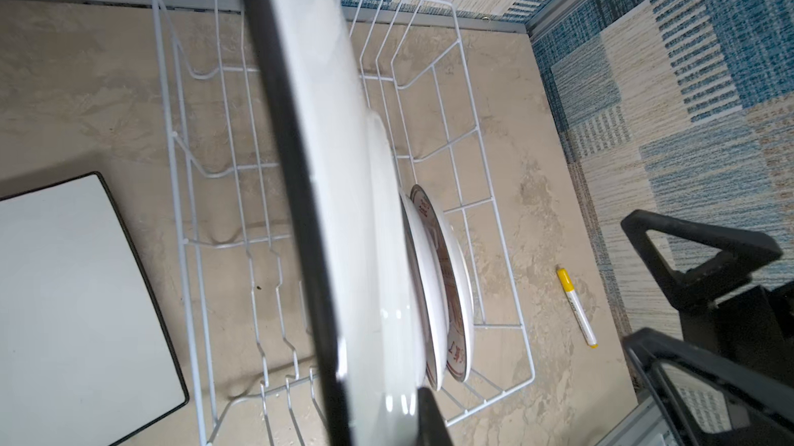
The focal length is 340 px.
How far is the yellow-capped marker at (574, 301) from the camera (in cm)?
57.1
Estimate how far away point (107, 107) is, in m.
0.353
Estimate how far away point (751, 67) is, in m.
0.473
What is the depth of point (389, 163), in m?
0.085
